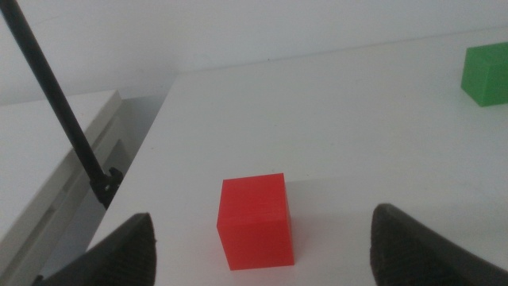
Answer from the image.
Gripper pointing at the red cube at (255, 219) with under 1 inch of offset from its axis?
No.
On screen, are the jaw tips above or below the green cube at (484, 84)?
Below.
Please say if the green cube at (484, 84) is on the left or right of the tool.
Right.
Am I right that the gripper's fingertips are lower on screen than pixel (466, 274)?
No.
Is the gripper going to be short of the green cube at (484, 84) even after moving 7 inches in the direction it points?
Yes.
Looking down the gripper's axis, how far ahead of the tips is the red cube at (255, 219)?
4.5 inches.
